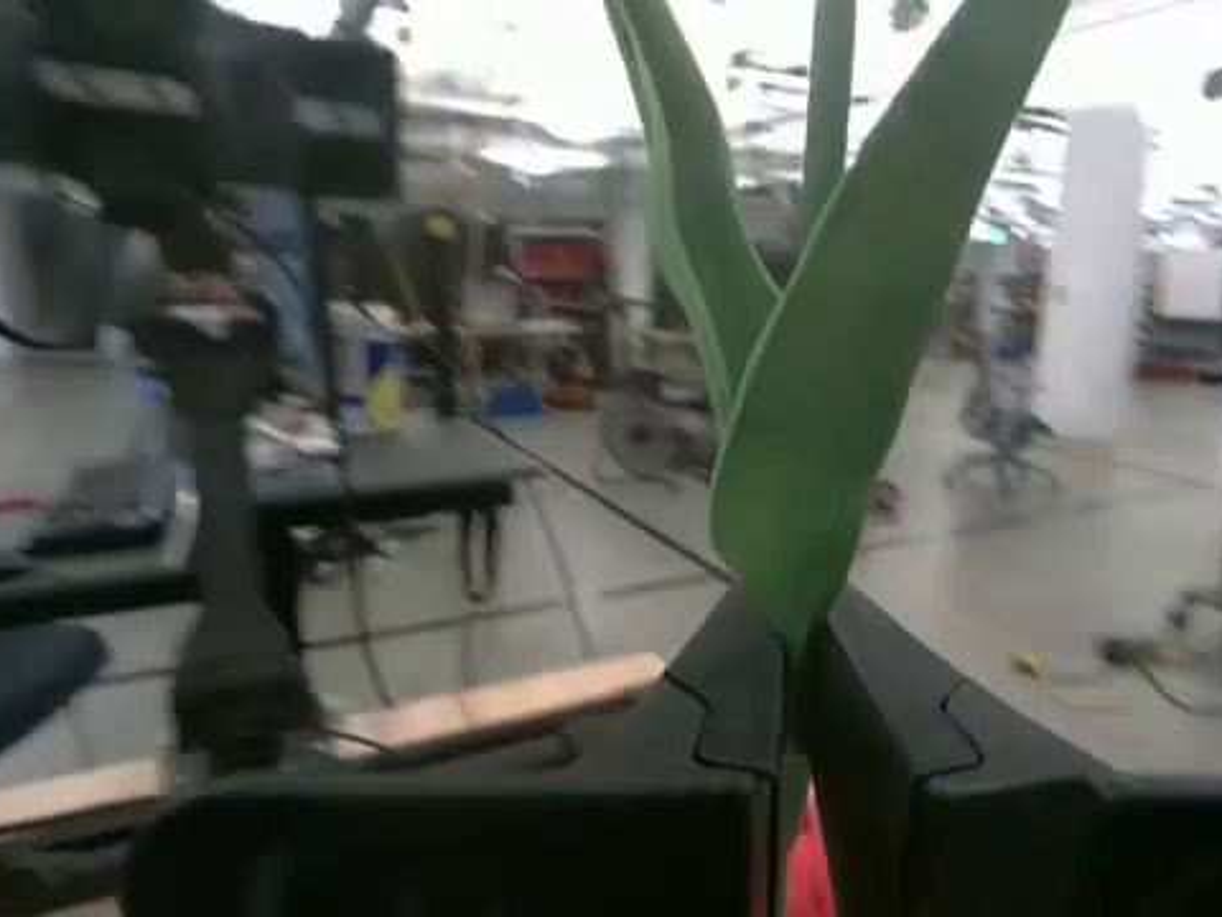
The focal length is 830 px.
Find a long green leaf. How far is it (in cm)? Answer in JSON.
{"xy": [843, 340], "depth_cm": 8.9}
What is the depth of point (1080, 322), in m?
5.047
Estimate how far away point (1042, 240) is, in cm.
503.8
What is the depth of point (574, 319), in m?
5.441
